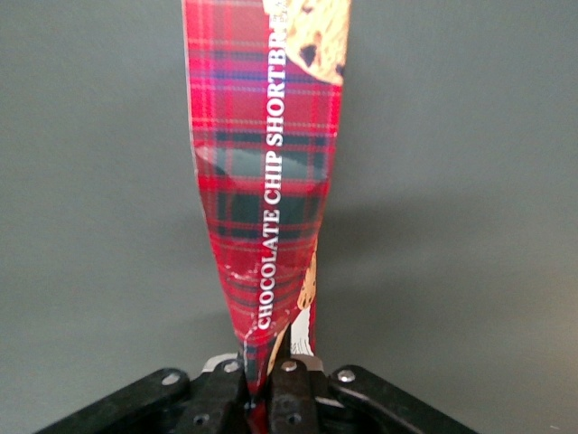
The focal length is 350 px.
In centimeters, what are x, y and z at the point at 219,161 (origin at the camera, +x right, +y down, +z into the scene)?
(-1.8, -1.5, 8.6)

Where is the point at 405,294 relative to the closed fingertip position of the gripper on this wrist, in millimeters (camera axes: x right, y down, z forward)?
(68, -17, 7)

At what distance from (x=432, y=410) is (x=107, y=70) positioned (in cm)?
15.7

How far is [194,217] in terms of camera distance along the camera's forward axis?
15.2 cm

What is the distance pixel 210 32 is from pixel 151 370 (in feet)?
0.537

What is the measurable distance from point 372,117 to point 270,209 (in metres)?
0.077

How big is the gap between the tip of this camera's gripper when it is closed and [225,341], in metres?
0.023

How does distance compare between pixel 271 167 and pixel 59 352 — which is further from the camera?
pixel 59 352

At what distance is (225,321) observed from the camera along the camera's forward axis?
0.169 m

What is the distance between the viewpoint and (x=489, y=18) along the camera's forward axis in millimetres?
131

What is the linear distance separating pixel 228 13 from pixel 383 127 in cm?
8.7

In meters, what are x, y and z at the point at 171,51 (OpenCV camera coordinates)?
(-0.045, -0.064, 0.130)

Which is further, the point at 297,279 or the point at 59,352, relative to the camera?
the point at 59,352

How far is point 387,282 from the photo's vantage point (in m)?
0.169

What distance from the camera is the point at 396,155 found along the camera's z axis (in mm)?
149

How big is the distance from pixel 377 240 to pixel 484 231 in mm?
48

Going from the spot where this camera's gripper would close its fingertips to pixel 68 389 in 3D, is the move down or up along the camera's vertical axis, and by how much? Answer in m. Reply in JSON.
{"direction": "down", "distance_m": 0.035}

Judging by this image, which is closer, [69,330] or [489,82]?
[489,82]

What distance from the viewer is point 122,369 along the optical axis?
178 millimetres

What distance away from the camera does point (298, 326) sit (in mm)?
130

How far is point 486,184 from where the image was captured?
0.152m

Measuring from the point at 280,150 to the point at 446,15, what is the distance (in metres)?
0.097

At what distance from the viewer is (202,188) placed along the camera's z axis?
0.089 meters

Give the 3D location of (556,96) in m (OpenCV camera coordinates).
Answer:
(0.106, -0.050, 0.140)

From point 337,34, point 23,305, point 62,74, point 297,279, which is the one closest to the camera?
point 337,34

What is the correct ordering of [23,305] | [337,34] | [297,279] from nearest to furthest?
1. [337,34]
2. [297,279]
3. [23,305]

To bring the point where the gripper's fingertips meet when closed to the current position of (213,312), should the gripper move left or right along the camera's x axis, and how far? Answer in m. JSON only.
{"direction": "left", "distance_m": 0.025}
